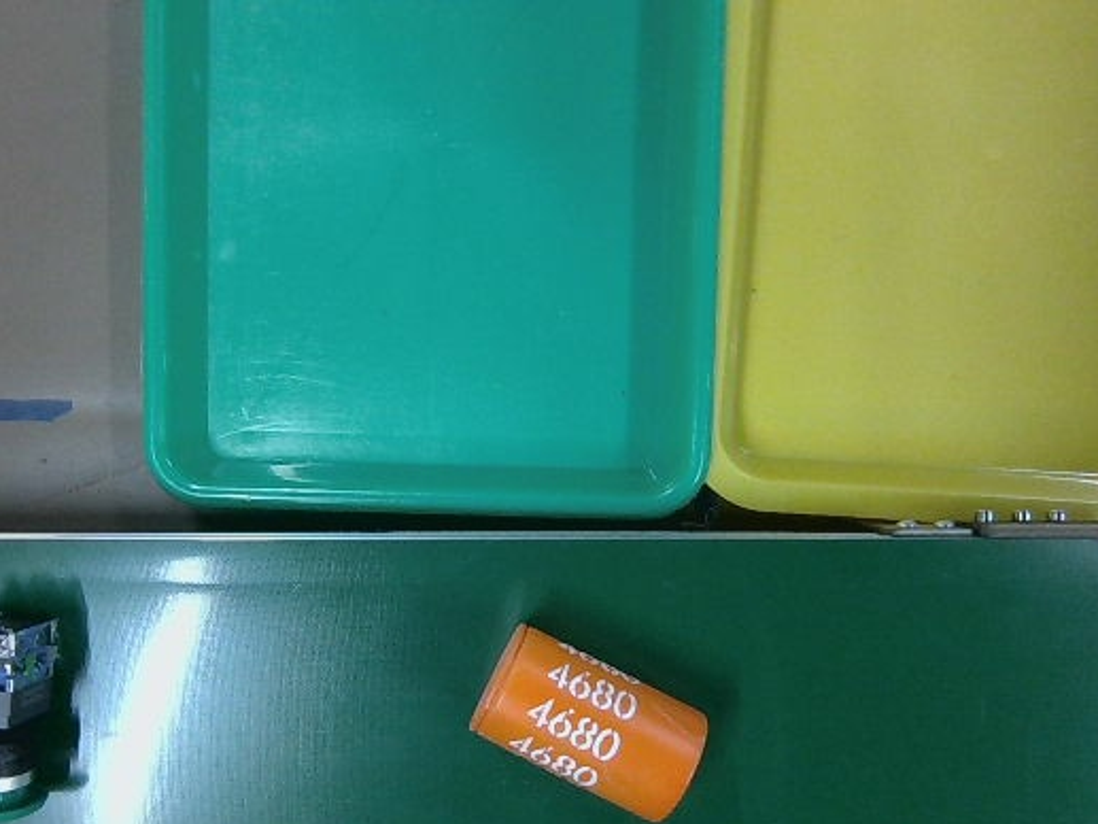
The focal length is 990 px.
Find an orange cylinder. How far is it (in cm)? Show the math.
Location: (555, 706)
Opposite edges: (494, 676), (691, 774)
Size in pixels = sqrt((691 - 494)**2 + (774 - 676)**2) = 220 px
Actual size ~ 8.4 cm
Distance from the camera = focal length * actual size / size in pixels = 990 * 8.4 / 220 = 37.8 cm
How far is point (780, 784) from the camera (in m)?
0.396
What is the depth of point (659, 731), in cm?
37.6
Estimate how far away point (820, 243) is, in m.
0.445
